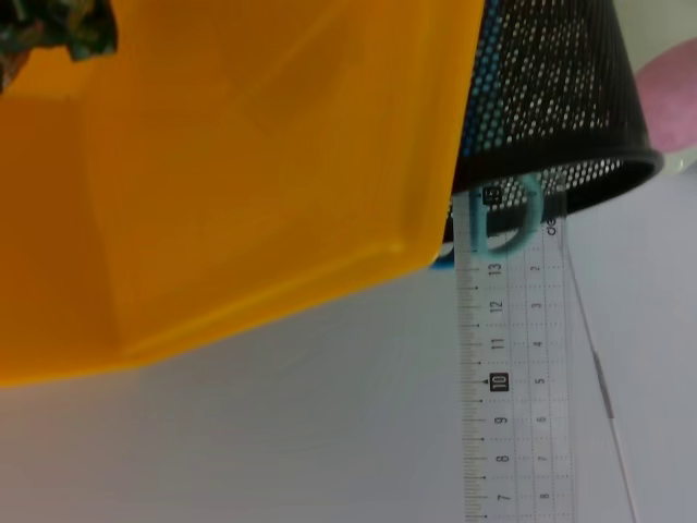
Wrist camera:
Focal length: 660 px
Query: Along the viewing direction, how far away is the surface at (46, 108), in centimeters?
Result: Roughly 28.0 cm.
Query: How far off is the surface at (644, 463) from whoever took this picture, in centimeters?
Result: Its depth is about 49.4 cm.
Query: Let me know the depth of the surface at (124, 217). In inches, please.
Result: Depth: 10.4 in.
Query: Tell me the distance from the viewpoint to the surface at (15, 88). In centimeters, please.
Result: Its depth is about 27.2 cm.
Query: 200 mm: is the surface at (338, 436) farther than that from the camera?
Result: yes
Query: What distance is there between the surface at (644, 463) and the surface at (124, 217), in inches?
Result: Best guess: 16.4 in.
